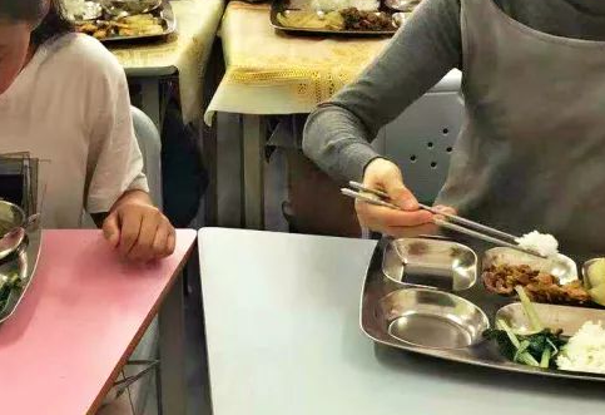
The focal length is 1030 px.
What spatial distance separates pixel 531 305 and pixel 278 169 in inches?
65.2

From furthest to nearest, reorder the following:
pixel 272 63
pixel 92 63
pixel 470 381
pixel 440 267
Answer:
pixel 272 63, pixel 92 63, pixel 440 267, pixel 470 381

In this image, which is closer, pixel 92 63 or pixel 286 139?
pixel 92 63

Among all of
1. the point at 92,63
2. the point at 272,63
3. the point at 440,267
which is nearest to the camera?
the point at 440,267

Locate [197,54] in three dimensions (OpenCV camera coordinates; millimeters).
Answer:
(-208, -301, 2012)

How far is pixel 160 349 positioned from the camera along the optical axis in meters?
1.23

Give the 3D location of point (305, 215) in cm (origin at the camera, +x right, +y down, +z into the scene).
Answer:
(0, 1, 204)

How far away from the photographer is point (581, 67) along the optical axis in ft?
4.16

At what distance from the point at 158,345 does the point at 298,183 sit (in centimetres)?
79

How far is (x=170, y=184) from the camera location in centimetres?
213

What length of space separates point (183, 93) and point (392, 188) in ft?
2.87

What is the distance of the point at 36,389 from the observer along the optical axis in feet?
3.04

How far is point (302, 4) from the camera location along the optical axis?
2.17 metres

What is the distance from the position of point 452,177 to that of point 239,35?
765 millimetres

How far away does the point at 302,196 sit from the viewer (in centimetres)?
202

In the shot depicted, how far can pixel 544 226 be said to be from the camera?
4.47 feet

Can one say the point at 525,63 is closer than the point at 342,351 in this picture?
No

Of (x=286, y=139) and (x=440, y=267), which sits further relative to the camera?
(x=286, y=139)

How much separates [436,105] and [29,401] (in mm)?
934

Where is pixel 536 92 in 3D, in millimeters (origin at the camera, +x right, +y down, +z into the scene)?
(285, -142, 1299)

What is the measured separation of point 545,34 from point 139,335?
0.62 meters

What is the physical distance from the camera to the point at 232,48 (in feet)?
6.46

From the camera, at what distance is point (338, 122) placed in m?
1.34
